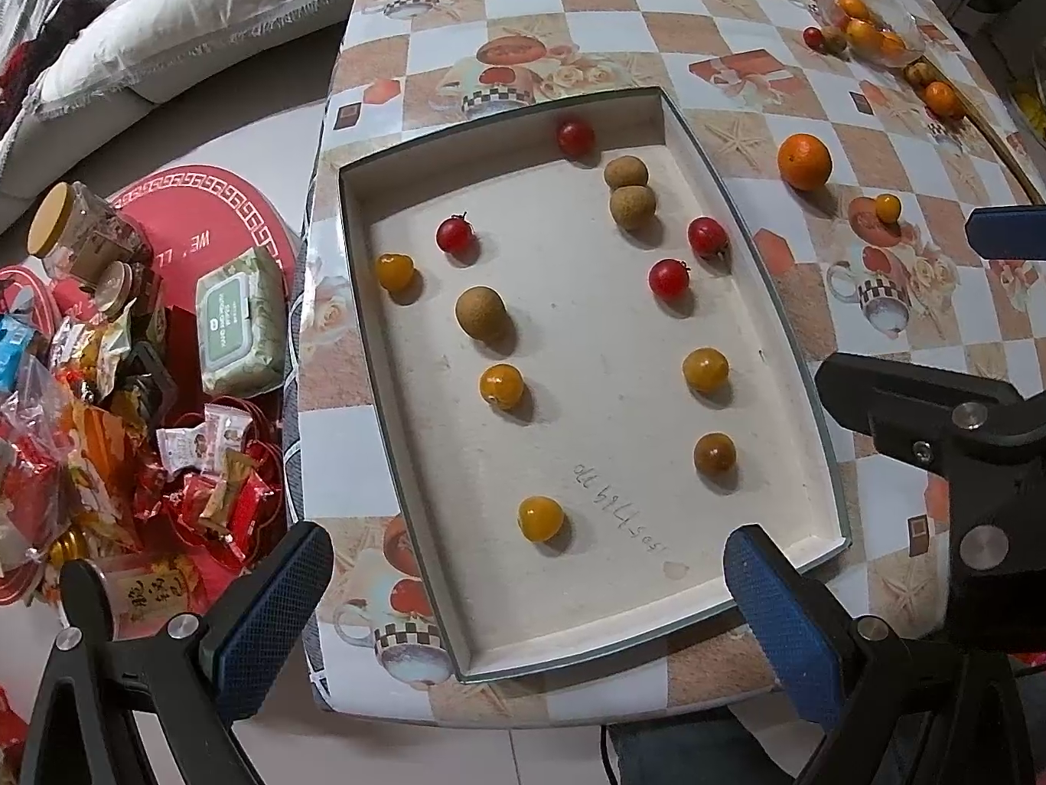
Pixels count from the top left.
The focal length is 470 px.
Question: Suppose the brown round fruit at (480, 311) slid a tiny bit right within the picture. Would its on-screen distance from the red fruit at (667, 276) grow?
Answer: no

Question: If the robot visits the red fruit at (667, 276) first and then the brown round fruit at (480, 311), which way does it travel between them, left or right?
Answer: left

